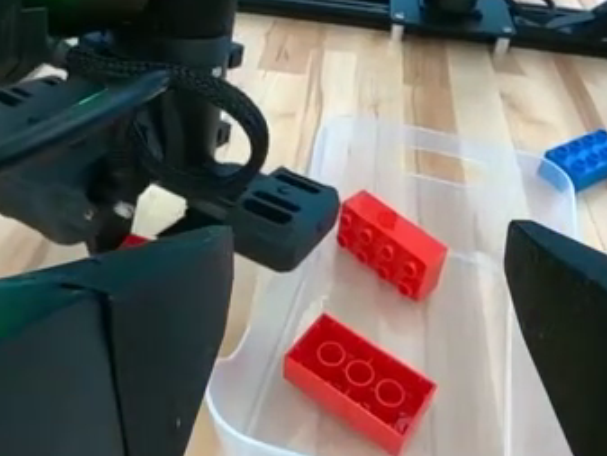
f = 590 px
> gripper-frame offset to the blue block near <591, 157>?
Right: 19.4 cm, down: 9.9 cm and forward: 31.0 cm
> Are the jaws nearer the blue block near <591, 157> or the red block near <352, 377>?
The red block
